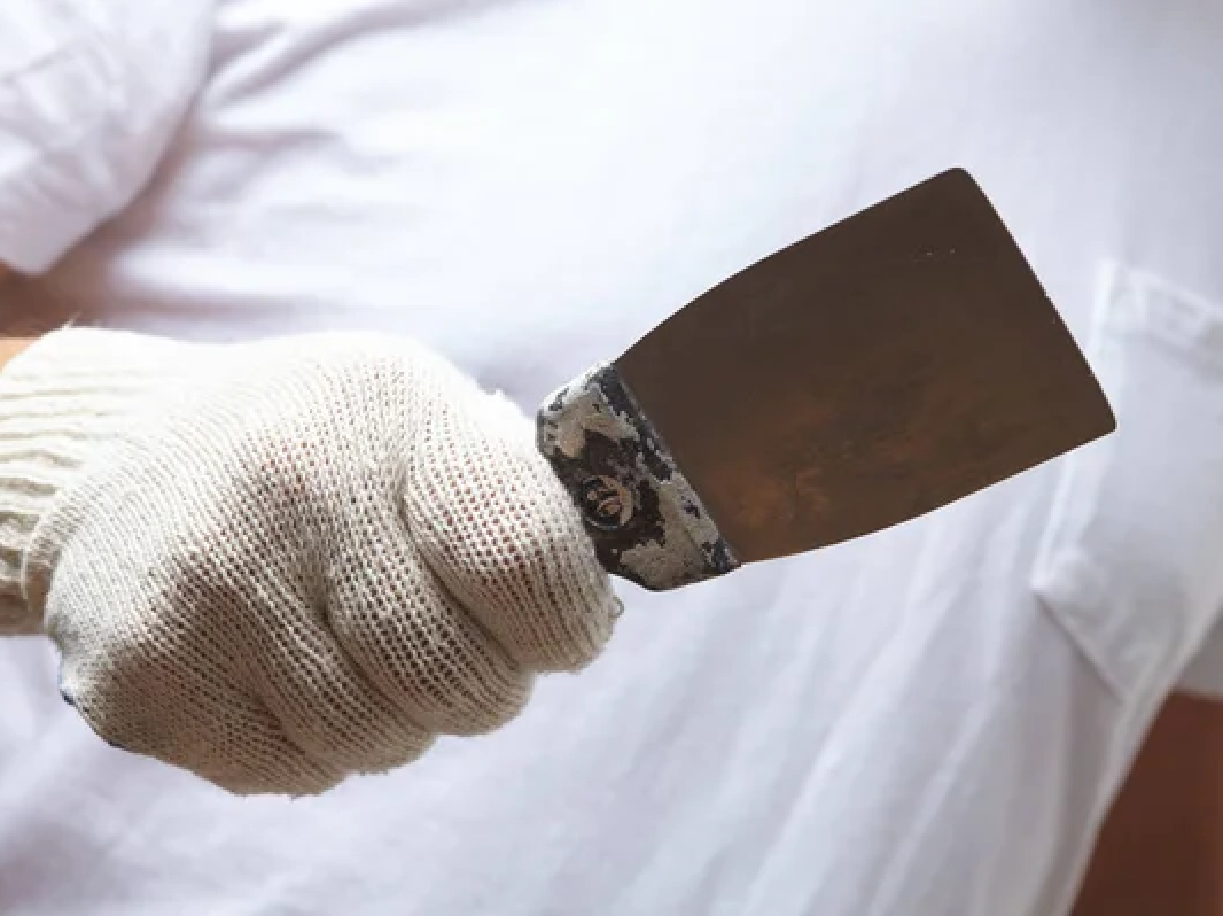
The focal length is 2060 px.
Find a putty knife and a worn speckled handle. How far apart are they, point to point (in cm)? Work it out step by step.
Putty knife: pixel (827, 396), depth ≈ 42.1 cm
Worn speckled handle: pixel (629, 485), depth ≈ 42.9 cm
Offset in the image plane ≈ 4.4 cm
Depth offset = 42.9 − 42.1 = 0.8 cm
Straight-line distance = √(offset in the image plane² + depth offset²) = √(4.4² + 0.8²) = 4.5 cm
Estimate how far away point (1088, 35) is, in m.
0.59
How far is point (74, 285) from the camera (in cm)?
60.6
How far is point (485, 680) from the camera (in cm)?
44.2
